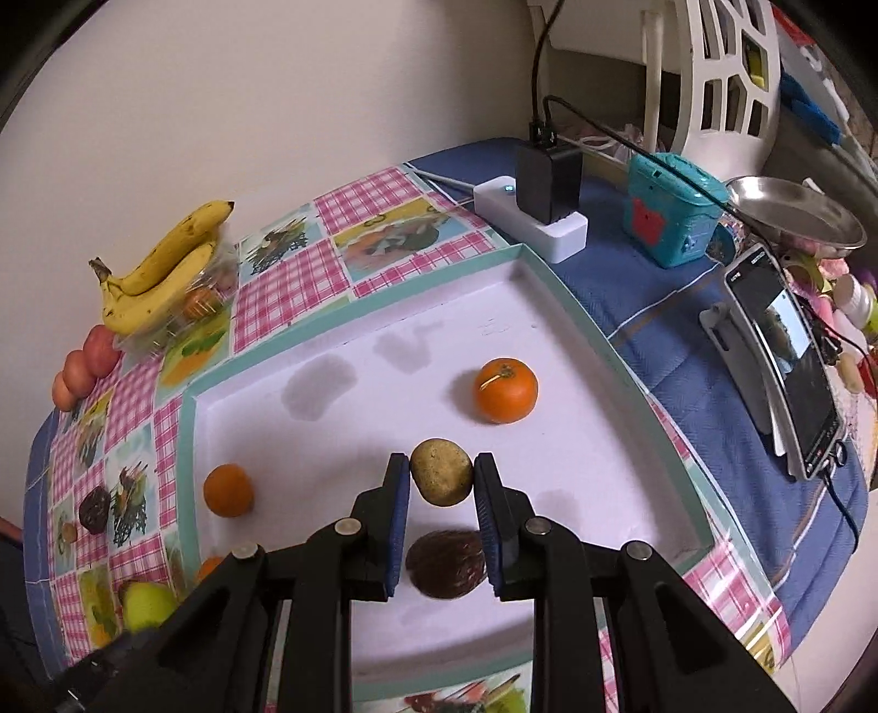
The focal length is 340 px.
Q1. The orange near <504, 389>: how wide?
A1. roughly 34 mm

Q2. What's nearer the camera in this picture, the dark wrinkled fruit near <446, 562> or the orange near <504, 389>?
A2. the dark wrinkled fruit

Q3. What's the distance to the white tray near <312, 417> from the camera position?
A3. roughly 215 mm

